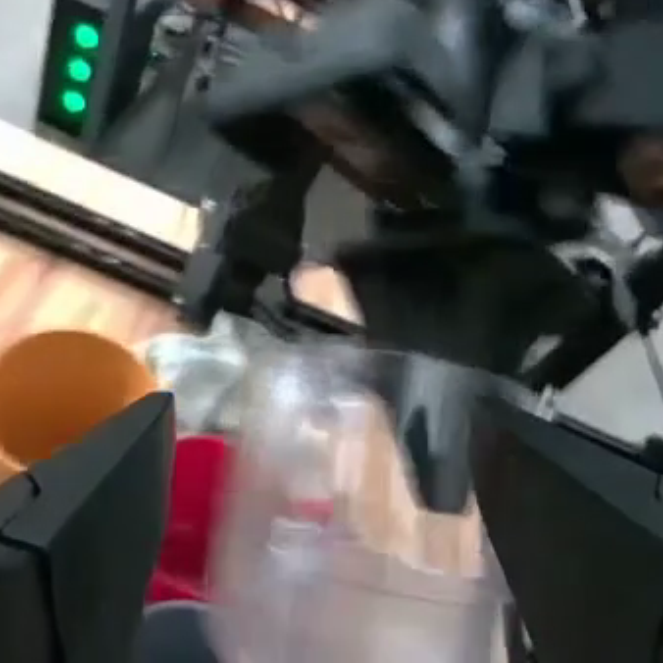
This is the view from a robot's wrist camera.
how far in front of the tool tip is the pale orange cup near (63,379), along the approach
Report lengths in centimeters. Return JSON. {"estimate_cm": 19.3}
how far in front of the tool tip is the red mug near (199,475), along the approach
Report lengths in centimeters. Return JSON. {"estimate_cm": 19.2}
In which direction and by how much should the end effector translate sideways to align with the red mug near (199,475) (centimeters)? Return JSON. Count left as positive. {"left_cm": 5.1}
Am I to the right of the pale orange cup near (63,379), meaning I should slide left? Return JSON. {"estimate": true}
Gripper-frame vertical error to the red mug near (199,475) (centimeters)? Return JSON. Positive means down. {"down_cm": 14.0}
